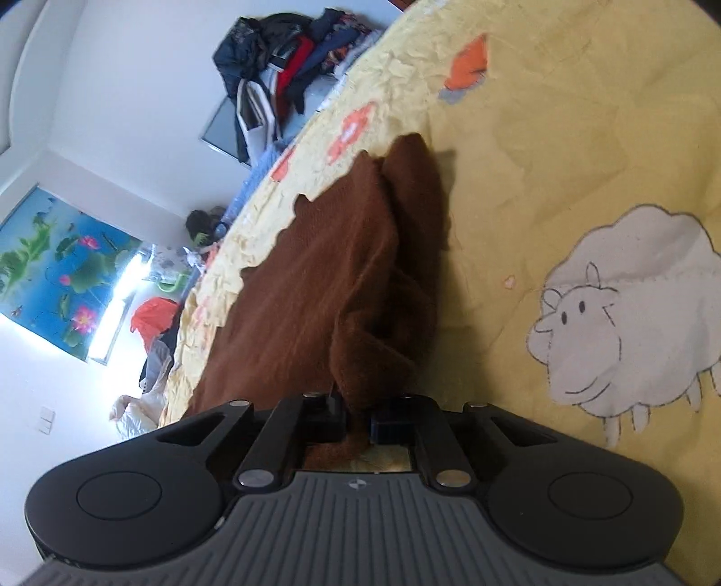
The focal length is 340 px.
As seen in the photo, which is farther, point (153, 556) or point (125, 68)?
point (125, 68)

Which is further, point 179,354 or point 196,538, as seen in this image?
point 179,354

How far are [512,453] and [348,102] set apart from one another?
20.85 inches

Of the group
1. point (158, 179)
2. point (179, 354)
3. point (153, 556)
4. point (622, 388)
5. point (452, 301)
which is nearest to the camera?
point (153, 556)

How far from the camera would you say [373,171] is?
185mm

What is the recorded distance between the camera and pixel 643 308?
0.234 ft

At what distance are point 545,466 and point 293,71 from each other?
6.858 ft

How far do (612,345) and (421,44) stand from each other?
1.326 feet

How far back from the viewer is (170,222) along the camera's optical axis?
9.219 feet

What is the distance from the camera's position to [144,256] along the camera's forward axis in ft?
8.068

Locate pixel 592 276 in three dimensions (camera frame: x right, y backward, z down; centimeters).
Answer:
(7.7, -9.0, -0.8)

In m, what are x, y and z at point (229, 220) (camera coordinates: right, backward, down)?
(-0.485, -1.187, -0.310)

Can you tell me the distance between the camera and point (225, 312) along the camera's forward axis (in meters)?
0.521

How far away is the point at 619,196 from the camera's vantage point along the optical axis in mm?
87

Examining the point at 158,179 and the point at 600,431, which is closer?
the point at 600,431

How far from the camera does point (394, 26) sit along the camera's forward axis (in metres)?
0.487

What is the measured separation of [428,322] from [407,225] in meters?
0.061

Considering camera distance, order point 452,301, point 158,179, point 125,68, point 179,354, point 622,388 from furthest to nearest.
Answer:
point 158,179, point 125,68, point 179,354, point 452,301, point 622,388

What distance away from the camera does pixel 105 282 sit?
82.84 inches

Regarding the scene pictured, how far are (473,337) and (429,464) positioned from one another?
0.233 feet

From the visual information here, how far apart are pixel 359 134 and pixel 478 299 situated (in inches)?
11.24

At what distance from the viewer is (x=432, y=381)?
0.132m

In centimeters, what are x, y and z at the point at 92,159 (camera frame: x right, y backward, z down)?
(-253.5, -225.0, -136.5)
